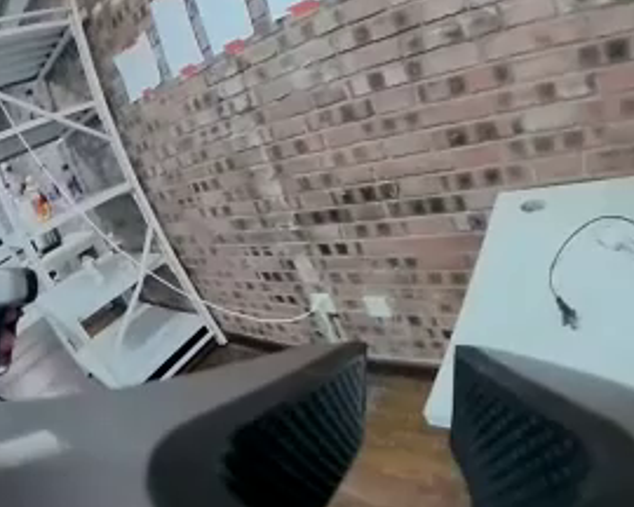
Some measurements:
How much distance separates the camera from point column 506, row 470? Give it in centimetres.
8 cm, roughly.
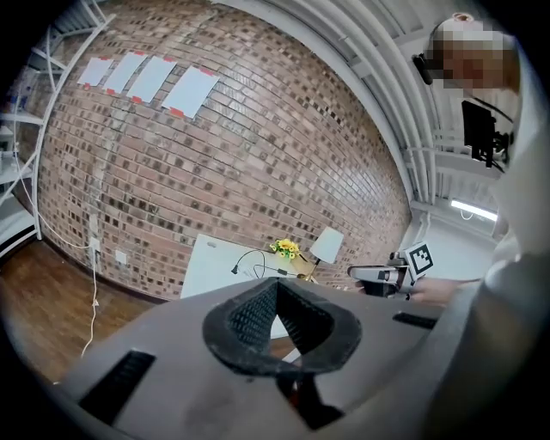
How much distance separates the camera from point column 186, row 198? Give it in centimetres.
64 cm, roughly.
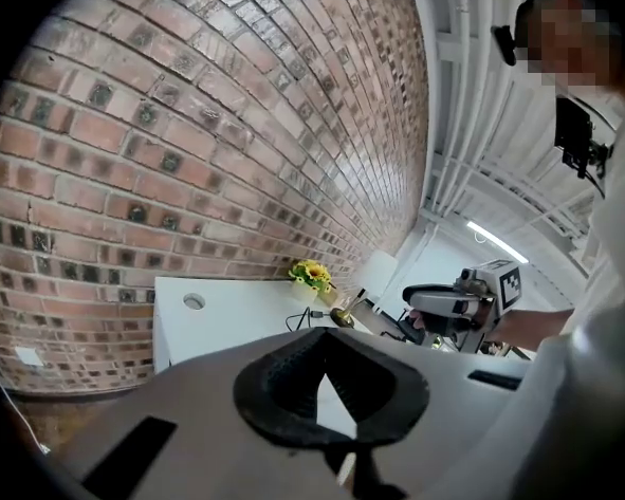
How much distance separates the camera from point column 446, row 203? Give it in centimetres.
225 cm, roughly.
